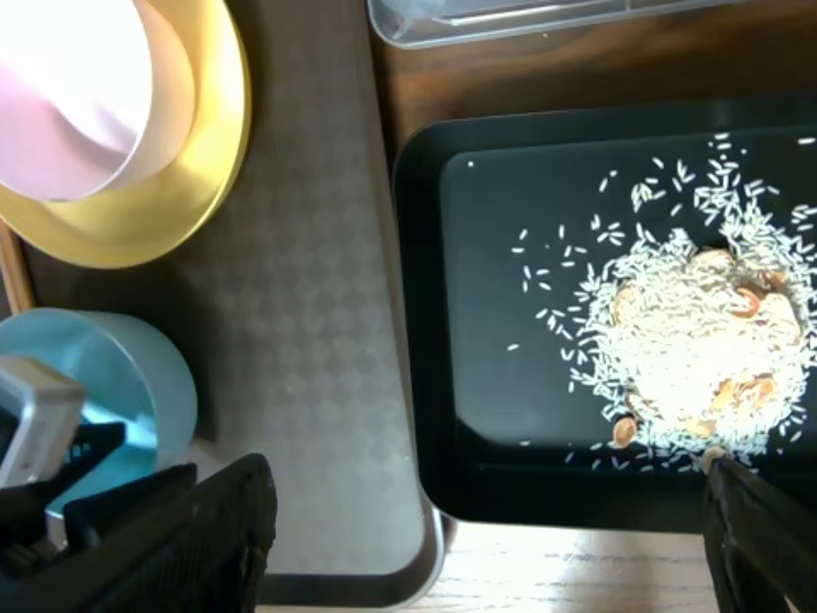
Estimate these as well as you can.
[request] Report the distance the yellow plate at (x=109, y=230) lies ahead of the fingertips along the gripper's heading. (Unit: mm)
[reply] About 230 millimetres.
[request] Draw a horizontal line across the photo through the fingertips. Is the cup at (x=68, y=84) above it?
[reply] Yes.
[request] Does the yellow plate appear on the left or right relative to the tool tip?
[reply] Left.
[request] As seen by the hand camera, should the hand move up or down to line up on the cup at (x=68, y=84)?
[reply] Up.
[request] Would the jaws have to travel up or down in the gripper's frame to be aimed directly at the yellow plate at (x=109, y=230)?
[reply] Down.
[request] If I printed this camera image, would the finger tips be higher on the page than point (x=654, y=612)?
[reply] Yes.
